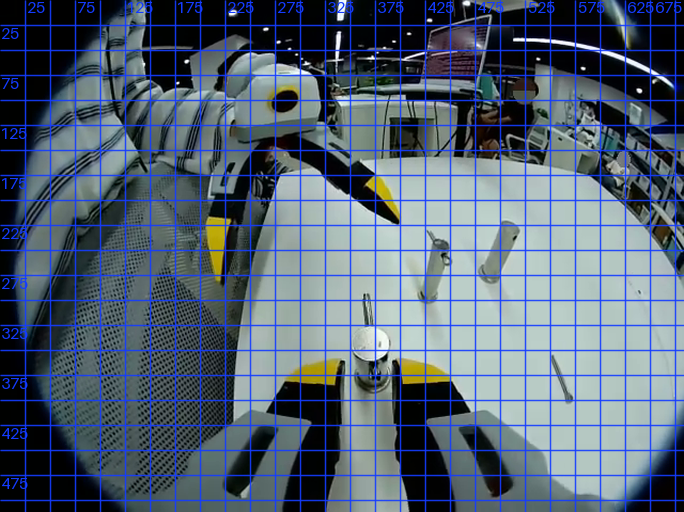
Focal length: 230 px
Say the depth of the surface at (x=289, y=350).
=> I'd estimate 6.7 inches.
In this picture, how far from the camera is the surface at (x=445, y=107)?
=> That's 55.2 inches.
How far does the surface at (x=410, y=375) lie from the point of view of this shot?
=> Depth: 3.5 inches.
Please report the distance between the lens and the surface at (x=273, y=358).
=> Estimated at 6.5 inches.
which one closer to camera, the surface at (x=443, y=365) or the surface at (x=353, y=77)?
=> It looks like the surface at (x=443, y=365) is nearer.
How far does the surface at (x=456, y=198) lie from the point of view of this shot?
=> Estimated at 12.8 inches.
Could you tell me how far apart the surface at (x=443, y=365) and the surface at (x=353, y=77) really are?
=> Looks like 211.6 inches.
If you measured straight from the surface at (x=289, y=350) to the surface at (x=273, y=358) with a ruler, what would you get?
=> About 0.7 inches apart.
